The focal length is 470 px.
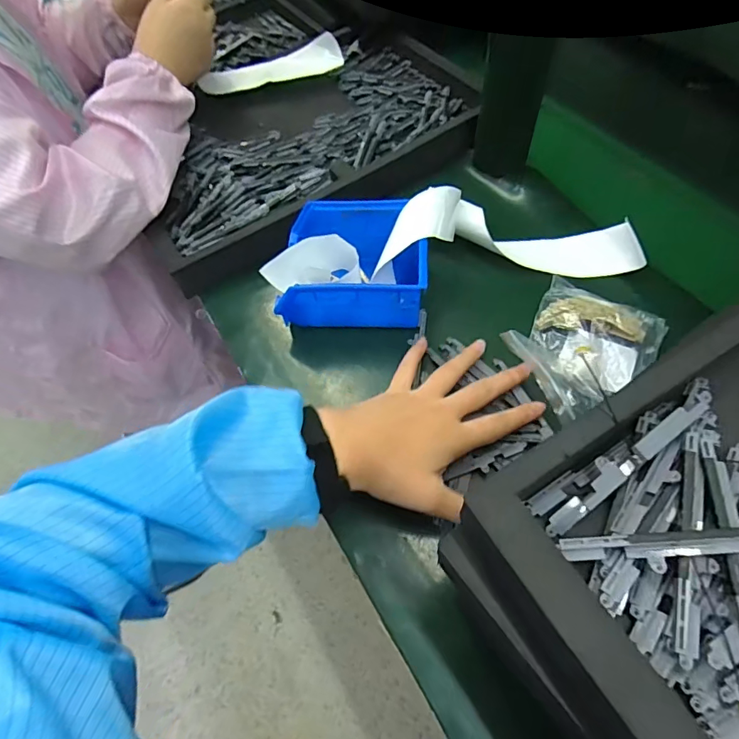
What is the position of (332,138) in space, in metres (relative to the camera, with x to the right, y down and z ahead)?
(-0.045, -0.282, 0.573)

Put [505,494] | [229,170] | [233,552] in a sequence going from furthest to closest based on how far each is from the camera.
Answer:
[229,170], [233,552], [505,494]

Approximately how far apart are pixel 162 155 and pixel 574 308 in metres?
0.43

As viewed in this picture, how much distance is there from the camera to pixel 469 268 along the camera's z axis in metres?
0.48

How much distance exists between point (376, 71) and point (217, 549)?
2.107 ft

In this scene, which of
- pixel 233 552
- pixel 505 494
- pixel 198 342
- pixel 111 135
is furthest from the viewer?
pixel 198 342

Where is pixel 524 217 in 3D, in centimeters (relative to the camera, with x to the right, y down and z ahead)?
(17.6, -17.2, 53.4)

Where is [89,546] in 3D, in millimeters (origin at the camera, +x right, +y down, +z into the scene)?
(-135, 85, 226)

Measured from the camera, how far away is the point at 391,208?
0.44 meters

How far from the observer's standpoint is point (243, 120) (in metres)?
0.63

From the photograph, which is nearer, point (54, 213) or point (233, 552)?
point (233, 552)

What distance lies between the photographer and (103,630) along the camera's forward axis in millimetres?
224

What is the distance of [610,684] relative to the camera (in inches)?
6.41

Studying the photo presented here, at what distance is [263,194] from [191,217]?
3.28 inches

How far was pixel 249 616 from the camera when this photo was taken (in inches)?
38.89

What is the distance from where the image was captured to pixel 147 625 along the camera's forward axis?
954 mm

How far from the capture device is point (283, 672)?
3.079 feet

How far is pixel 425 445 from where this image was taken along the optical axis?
0.33 metres

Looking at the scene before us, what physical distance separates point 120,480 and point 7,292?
49.3 centimetres

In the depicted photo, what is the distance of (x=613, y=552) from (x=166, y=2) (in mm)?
675

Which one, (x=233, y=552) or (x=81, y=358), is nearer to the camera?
(x=233, y=552)

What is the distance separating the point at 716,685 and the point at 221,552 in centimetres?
22.4

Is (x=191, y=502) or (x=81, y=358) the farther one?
(x=81, y=358)
